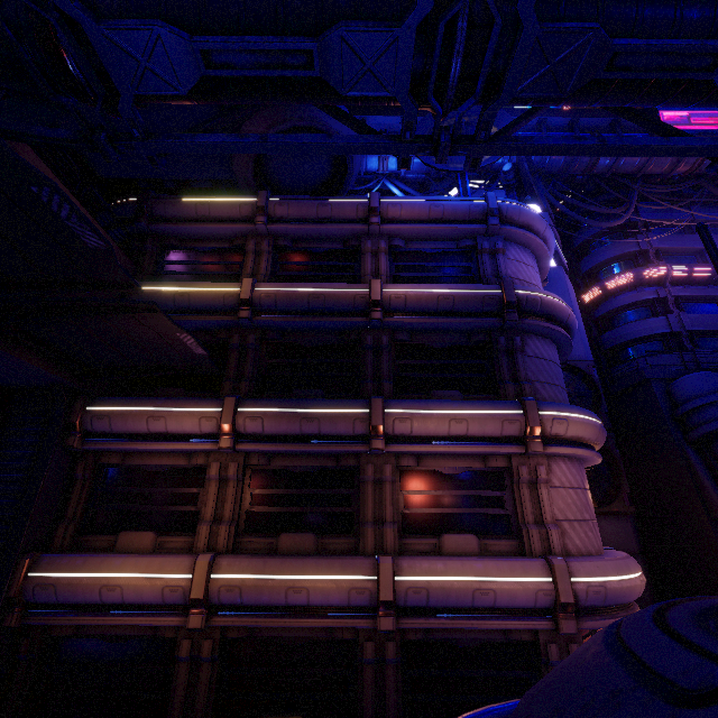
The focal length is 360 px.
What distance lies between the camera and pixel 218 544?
10766mm

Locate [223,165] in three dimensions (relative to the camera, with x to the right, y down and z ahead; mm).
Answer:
(-7631, -10924, 20266)

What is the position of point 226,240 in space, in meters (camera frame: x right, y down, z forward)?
(-5.92, -5.27, 15.98)

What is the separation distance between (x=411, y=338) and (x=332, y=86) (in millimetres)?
9787

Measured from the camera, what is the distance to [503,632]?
10281mm

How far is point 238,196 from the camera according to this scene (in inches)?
611

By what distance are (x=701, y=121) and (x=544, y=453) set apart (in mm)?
31960

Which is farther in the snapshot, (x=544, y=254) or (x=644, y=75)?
(x=544, y=254)

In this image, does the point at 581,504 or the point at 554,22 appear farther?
the point at 581,504

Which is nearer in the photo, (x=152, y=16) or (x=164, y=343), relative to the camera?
(x=152, y=16)

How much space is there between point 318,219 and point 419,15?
12.0 m

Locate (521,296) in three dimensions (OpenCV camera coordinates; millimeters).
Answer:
(6093, -2340, 13492)

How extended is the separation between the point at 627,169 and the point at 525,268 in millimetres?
21385

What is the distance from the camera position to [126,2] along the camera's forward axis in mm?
4516

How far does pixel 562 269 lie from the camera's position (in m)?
25.1

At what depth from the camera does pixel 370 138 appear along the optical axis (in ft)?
17.5

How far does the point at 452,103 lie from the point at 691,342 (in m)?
31.4

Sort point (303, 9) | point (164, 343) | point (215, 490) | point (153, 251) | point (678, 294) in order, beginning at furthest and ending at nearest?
point (678, 294), point (153, 251), point (215, 490), point (164, 343), point (303, 9)

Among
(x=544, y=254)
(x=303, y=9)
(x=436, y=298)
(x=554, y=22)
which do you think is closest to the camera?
(x=554, y=22)

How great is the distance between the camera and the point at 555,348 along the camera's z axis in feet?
49.0

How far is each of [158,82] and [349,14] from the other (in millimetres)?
2575

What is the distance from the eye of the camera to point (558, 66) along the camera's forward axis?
4.40 meters

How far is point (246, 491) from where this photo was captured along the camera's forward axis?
1180 cm
